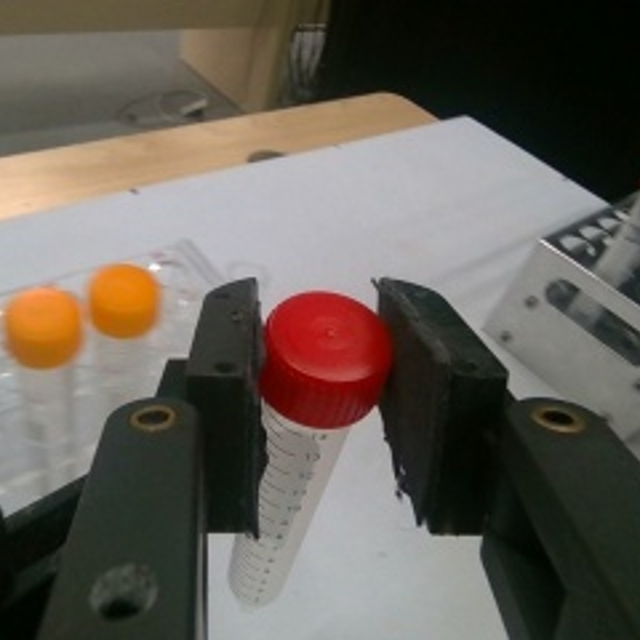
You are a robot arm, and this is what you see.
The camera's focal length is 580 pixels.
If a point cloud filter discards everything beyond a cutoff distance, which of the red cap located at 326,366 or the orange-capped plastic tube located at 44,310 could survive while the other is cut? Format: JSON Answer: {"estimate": "the red cap"}
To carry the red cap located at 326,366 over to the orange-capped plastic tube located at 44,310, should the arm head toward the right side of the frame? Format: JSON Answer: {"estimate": "no"}
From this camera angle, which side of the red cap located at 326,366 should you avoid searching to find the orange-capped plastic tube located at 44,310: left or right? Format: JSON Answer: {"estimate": "right"}
